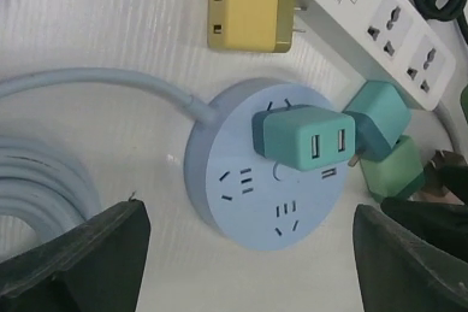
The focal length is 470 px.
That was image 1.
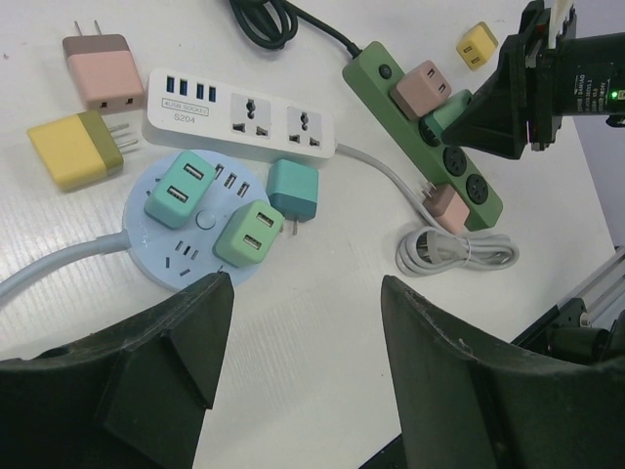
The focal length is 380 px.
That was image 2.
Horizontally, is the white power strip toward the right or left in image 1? right
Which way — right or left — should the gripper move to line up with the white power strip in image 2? left
